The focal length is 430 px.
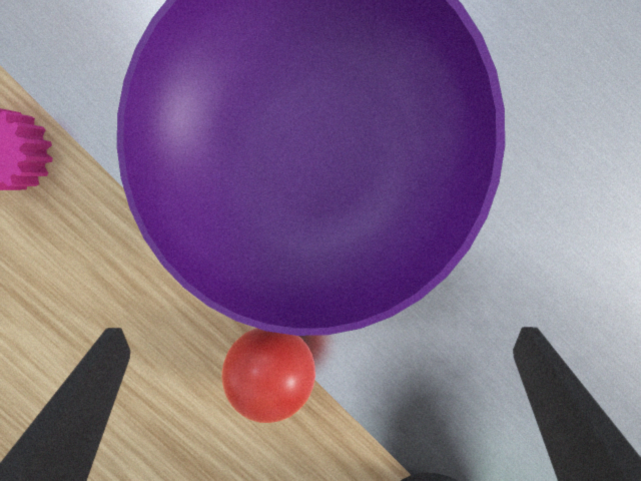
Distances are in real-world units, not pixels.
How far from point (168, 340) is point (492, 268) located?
168mm

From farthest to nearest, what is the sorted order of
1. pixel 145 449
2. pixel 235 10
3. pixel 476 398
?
pixel 145 449, pixel 476 398, pixel 235 10

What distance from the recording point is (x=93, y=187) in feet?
0.730

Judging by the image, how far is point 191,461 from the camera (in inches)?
9.27

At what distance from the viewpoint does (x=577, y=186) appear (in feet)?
0.615

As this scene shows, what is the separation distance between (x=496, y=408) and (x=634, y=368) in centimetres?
6.3

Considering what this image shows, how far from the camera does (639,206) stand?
0.185m

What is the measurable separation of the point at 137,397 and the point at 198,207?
117 millimetres

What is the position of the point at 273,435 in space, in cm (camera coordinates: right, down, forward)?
(-2.5, 10.3, 22.6)

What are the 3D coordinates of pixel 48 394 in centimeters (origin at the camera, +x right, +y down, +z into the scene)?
(-15.5, 8.8, 24.4)

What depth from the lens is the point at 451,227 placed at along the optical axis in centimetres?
16.9

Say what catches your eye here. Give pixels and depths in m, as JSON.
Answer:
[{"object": "ball", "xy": [267, 375], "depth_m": 0.177}, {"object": "gear", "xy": [21, 151], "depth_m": 0.208}, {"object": "bowl", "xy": [310, 153], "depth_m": 0.199}]

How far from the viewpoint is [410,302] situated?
0.535ft

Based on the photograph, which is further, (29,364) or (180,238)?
(29,364)

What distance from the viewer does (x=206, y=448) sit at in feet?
0.764

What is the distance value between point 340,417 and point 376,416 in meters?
0.018

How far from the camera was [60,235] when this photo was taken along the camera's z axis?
229mm

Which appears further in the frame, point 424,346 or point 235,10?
point 424,346
